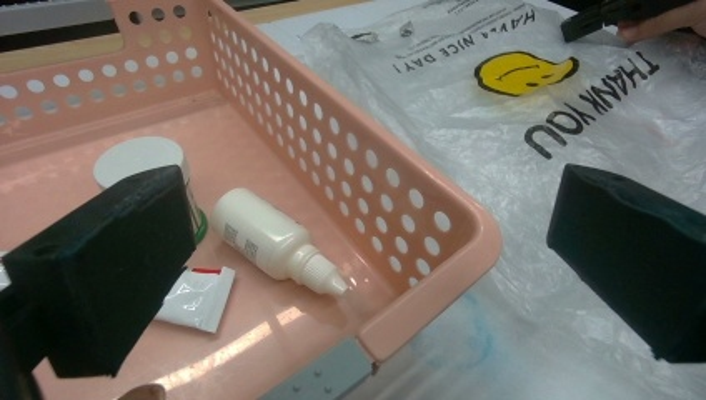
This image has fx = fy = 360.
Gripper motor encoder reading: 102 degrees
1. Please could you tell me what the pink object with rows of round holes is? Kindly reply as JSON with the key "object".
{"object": "plastic basket"}
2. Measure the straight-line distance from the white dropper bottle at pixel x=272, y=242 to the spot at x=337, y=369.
98 millimeters
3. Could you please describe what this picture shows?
A pink plastic basket holding a white dropper bottle, a white-lidded tub and a small sachet sits beside a clear plastic bag printed with a yellow smiley face, with dark gripper fingers in the foreground.
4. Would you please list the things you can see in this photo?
I can see a pink basket, a white dropper bottle, a white-lidded tub, a small sachet, a printed plastic bag, dark gripper fingers and part of a hand.
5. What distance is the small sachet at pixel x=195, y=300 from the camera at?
177 millimeters
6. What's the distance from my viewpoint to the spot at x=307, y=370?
88 millimeters
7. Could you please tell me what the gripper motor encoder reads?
102 degrees
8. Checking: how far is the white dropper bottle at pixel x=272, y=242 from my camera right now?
179 millimeters
